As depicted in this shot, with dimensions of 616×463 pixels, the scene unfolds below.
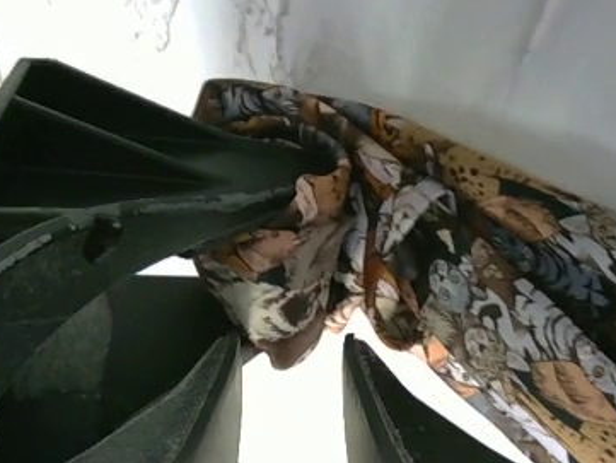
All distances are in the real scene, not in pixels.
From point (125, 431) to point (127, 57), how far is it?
7.96 inches

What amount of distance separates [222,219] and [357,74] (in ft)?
0.173

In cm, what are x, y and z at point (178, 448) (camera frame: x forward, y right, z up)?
(8.5, -1.7, -2.8)

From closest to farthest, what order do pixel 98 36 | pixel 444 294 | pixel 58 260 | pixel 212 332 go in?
pixel 58 260, pixel 444 294, pixel 212 332, pixel 98 36

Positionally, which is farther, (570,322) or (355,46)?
(355,46)

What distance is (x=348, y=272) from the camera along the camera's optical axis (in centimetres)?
17.8

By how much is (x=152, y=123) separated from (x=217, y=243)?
3.9cm

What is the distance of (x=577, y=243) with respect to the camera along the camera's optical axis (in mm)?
129

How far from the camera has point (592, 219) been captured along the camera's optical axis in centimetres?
12.6

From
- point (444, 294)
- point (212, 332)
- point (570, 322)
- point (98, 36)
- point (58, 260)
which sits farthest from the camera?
point (98, 36)

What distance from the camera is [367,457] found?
9.4cm

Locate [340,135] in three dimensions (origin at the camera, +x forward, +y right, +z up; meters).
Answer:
(0.171, 0.008, 0.024)

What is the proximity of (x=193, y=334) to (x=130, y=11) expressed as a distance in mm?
135

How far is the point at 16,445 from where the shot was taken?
13.8 centimetres

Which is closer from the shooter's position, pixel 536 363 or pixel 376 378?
pixel 376 378

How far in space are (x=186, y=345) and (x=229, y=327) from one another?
0.014 metres

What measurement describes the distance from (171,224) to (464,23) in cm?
7.1

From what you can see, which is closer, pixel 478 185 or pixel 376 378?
pixel 376 378

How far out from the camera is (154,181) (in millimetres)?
150

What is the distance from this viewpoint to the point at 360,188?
16.8 centimetres

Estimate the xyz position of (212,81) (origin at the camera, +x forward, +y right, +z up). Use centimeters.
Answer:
(18.7, -2.7, 4.1)

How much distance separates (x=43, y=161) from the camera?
0.144 meters

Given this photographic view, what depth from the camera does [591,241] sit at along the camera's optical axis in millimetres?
127
